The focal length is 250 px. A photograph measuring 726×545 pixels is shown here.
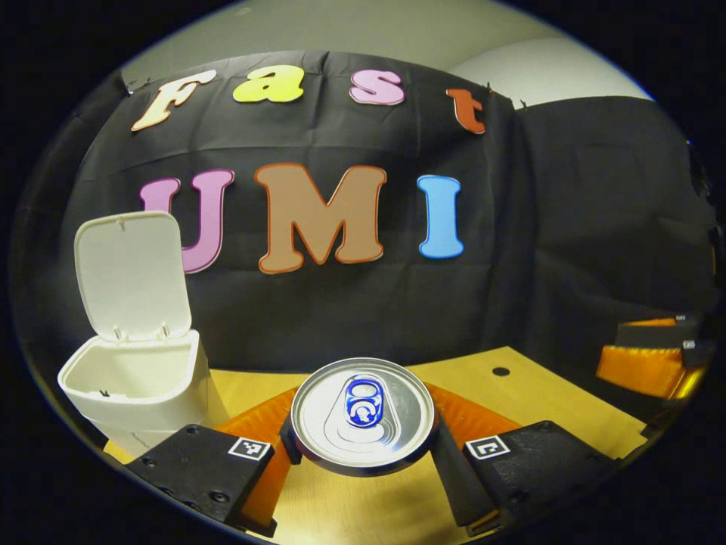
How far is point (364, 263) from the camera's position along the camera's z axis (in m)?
0.642

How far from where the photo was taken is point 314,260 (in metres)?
0.605

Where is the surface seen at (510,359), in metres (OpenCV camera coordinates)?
(0.420, 0.284, 0.548)

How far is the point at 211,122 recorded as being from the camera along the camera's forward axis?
17.91 inches

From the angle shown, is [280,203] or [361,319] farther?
[361,319]

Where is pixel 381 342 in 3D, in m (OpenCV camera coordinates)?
(0.056, 0.243, 0.701)

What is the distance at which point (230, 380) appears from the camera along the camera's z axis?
0.493 meters

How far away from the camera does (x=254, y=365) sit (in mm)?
609

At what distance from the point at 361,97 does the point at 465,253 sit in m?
0.645

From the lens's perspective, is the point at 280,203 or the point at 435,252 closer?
the point at 280,203

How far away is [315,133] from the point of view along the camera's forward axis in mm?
545

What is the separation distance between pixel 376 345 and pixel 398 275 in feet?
0.828

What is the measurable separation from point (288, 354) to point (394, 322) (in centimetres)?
33.1

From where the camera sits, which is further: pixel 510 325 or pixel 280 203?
pixel 510 325

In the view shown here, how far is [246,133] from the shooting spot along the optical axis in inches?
19.50

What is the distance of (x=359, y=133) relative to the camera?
56.7 cm

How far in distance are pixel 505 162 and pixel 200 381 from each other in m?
0.961

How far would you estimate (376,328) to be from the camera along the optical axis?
68.7 cm

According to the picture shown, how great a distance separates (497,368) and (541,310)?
29.2 cm

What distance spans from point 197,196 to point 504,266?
919 millimetres

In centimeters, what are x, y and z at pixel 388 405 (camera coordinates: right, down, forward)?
(1.2, 7.3, 9.9)
